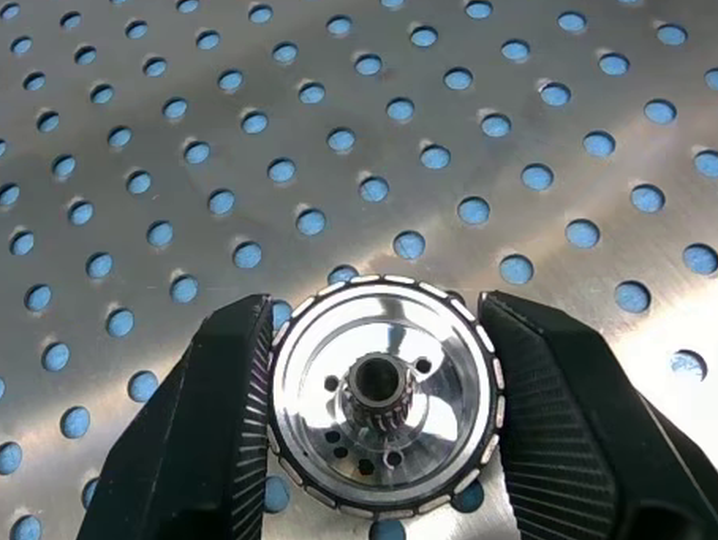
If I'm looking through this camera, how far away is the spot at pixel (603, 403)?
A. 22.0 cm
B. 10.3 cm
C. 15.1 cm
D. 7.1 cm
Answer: D
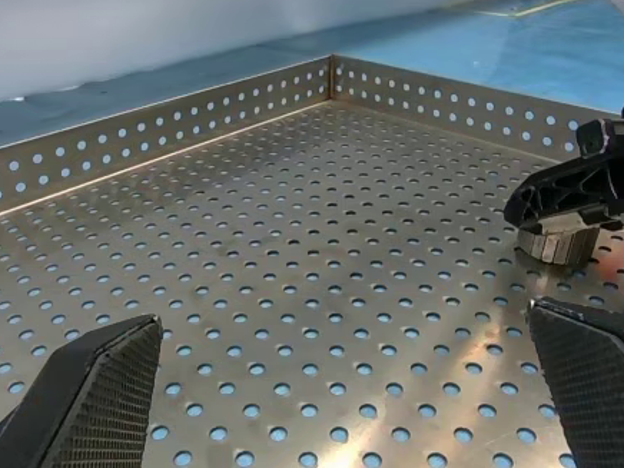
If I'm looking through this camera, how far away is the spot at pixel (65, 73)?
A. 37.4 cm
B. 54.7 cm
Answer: B
